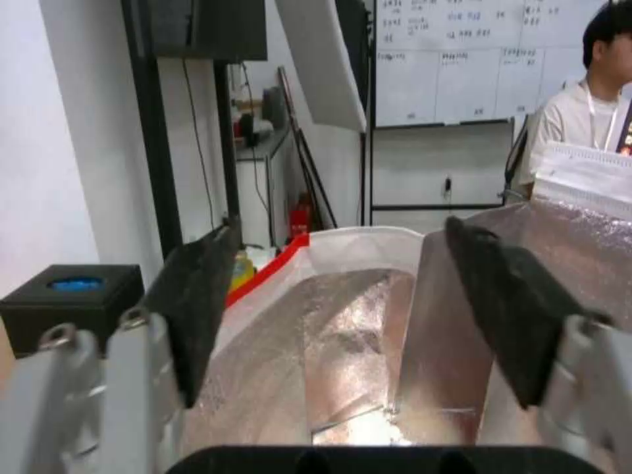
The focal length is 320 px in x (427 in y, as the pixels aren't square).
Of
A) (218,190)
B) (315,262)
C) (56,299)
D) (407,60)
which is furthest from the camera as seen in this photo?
(407,60)

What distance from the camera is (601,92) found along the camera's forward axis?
1499 millimetres

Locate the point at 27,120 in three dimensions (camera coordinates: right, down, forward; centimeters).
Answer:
(-55.6, -17.2, 60.6)

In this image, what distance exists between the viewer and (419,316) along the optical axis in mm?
268

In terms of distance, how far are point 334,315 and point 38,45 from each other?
2.217 feet

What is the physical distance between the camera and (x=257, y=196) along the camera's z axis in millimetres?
1725

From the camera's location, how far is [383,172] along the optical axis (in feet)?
9.591

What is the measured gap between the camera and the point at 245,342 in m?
0.210

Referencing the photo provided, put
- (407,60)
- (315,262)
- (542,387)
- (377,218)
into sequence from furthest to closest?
1. (377,218)
2. (407,60)
3. (315,262)
4. (542,387)

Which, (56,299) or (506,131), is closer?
(56,299)

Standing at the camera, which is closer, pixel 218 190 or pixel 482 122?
pixel 218 190

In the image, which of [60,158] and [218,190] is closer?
[60,158]

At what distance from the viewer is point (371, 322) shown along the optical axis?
270 mm

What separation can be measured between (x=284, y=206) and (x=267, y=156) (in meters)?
0.607

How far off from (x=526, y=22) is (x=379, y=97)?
1.171 meters

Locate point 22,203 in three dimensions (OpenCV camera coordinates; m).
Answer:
(-0.607, -0.057, 0.653)

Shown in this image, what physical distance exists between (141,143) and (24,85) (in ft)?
0.822

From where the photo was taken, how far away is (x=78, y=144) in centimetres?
63.5

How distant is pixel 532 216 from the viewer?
237mm

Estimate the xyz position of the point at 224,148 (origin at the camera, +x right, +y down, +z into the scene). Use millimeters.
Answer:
(-379, -276, 1298)

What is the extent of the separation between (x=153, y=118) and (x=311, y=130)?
2209 millimetres

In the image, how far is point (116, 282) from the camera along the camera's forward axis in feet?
2.065

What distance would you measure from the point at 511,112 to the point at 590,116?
1.153 m
